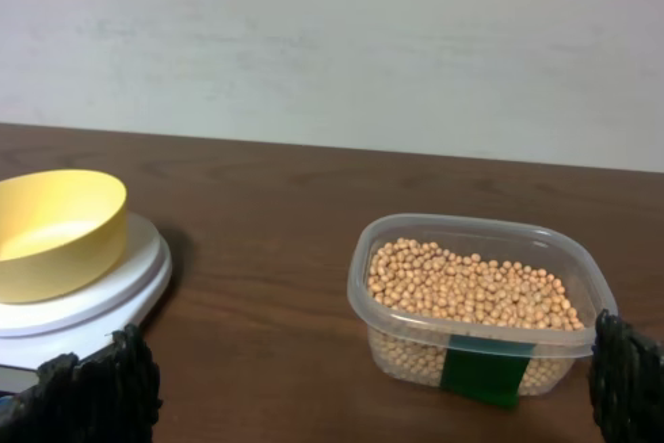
**Question:** If the image is split into two equal columns numbered 0 and 1 from the left, which holds the green label at (483, 375), column 0 or column 1?
**Answer:** Column 1.

**Question:** If the green label at (483, 375) slid a bit rightward in the camera's view, would the room between it and the gripper become larger or smaller?
**Answer:** Larger.

**Question:** If I push the bowl at (31, 233) from its left side, will it move toward the centre or away from the centre of the photo?
**Answer:** Toward the centre.

